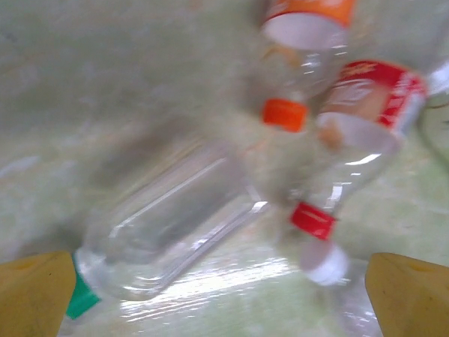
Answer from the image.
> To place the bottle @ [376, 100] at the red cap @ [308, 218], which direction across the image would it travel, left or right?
left
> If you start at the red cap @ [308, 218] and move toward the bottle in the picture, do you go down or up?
up
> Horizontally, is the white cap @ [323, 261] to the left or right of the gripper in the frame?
right
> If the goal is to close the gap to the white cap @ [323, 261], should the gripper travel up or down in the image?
down
